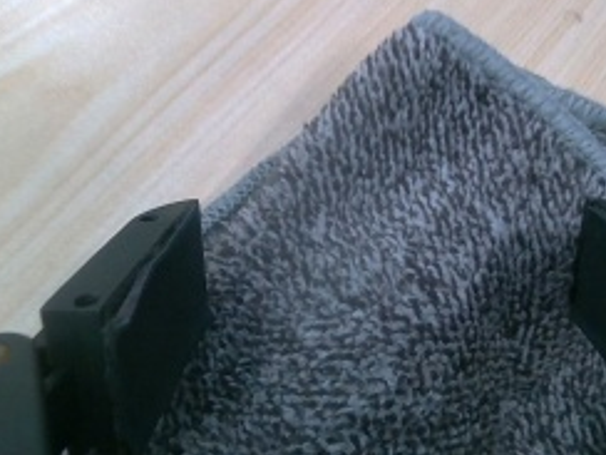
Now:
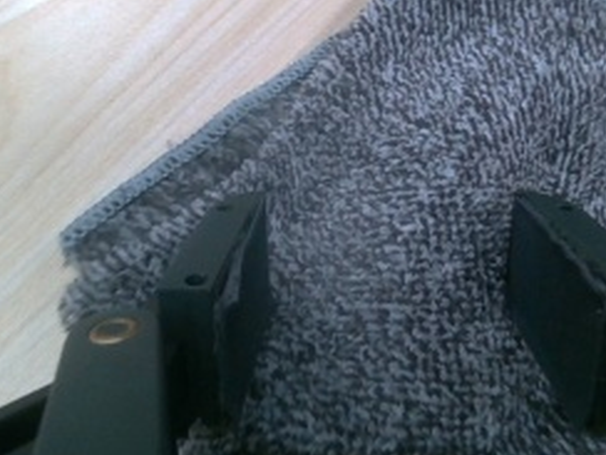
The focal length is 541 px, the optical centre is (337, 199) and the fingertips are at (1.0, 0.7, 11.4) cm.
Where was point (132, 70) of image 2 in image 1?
[33, 200]
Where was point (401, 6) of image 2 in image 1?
[334, 145]
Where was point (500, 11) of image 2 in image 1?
[451, 147]
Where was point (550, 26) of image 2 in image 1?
[508, 172]
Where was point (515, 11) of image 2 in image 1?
[468, 148]
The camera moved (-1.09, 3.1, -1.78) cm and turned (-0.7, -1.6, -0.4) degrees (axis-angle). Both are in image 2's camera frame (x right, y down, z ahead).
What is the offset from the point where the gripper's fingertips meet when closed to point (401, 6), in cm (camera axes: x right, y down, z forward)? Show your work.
Match in image 1: (334, 145)
Lens distortion: small
With the camera's turn undone = (334, 145) rotated by (0.7, 1.6, 0.4) degrees = (350, 138)
Disparity in y = 138 - 6 = 132 px
Pixels from centre = 138 - 199 = -61 px
Depth = (focal length · move down - pixels from centre · move ahead) / disparity = (541 · 3.1 - (-61) · (-1.78)) / 132 = (1677.1 - 108.58) / 132 = 1568.52 / 132 = 11.9 cm
Right of the camera = (x - centre x) · depth / focal length = (401 - 337) · 11.9 / 541 = 1.4 cm
Down from the camera = (y - centre y) · depth / focal length = (6 - 199) · 11.9 / 541 = -4.2 cm
Offset = (right, down, depth) - fingertips = (1.4, -4.2, 11.9) - (1.0, 0.7, 11.4) = (0.4, -4.9, 0.5) cm
If I closed now, would that point be between the fingertips? no
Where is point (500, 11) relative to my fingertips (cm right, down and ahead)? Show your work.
Match in image 1: (451, 147)
Lens distortion: small
With the camera's turn undone = (451, 147) rotated by (0.7, 1.6, 0.4) degrees = (467, 141)
Disparity in y = 141 - 11 = 130 px
Pixels from centre = 141 - 199 = -58 px
Depth = (focal length · move down - pixels from centre · move ahead) / disparity = (541 · 3.1 - (-58) · (-1.78)) / 130 = (1677.1 - 103.24) / 130 = 1573.86 / 130 = 12.1 cm
Right of the camera = (x - centre x) · depth / focal length = (500 - 337) · 12.1 / 541 = 3.6 cm
Down from the camera = (y - centre y) · depth / focal length = (11 - 199) · 12.1 / 541 = -4.2 cm
Offset = (right, down, depth) - fingertips = (3.6, -4.2, 12.1) - (1.0, 0.7, 11.4) = (2.6, -4.9, 0.7) cm
If I closed now, would that point be between the fingertips? no
